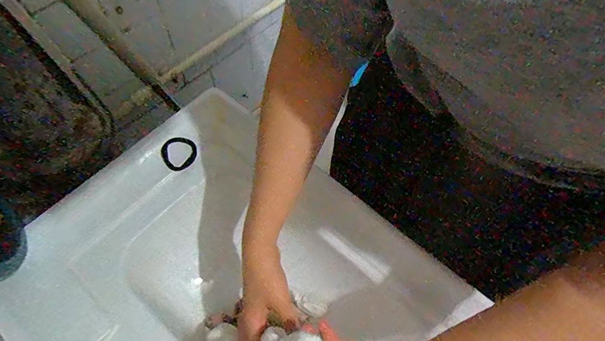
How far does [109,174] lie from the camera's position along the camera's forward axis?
501 millimetres

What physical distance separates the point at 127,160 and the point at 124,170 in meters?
0.01

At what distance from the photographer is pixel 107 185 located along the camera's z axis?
495 mm

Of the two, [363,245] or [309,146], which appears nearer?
[309,146]

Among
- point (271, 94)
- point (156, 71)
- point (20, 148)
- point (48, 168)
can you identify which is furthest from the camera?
point (156, 71)

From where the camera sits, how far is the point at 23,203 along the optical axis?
0.45 metres

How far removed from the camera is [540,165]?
0.991 feet

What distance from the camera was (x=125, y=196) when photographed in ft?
1.64

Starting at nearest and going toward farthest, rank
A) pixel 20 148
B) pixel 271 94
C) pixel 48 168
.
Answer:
pixel 271 94 → pixel 20 148 → pixel 48 168

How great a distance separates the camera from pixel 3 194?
0.42m

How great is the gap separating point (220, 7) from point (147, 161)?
0.55 meters

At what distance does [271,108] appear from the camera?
0.37 m

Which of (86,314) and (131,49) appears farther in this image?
(131,49)

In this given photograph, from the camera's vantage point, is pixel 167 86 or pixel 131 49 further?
pixel 167 86

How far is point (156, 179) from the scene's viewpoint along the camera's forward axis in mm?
519

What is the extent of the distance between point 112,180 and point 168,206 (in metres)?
0.08

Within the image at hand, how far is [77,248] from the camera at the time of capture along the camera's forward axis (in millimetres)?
454

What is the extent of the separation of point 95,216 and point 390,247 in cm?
39.3

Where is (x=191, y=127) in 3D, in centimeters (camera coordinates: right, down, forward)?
(-17.0, -6.5, 54.8)

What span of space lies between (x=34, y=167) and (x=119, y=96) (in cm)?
13.4

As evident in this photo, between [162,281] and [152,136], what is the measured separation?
0.21 meters

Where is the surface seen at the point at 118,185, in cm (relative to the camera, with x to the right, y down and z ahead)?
(-25.7, 2.1, 50.0)

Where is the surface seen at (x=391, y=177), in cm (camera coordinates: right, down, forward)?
(9.7, 0.8, 39.1)
